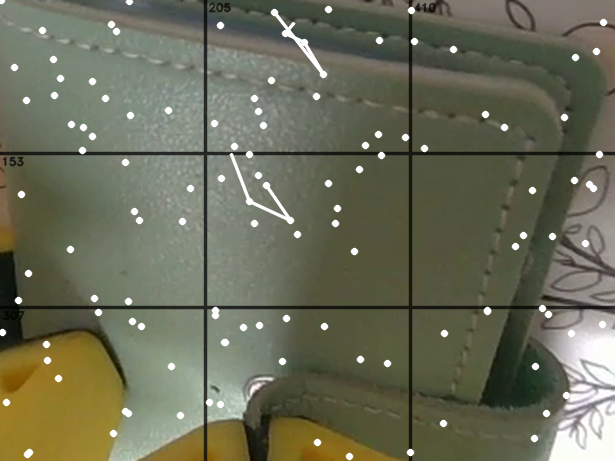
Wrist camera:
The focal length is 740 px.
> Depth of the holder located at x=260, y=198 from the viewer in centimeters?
8.4 centimeters
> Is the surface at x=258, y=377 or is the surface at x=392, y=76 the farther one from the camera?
The surface at x=258, y=377
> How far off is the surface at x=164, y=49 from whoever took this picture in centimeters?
7.8 centimeters
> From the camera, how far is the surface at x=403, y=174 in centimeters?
7.8 centimeters
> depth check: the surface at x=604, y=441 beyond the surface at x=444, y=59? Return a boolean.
True
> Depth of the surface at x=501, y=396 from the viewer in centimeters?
9.9 centimeters
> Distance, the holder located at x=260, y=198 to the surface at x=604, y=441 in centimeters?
6.5 centimeters
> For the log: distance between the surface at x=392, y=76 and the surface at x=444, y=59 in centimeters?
1.4 centimeters
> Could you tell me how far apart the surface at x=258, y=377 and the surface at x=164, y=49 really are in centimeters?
4.6 centimeters
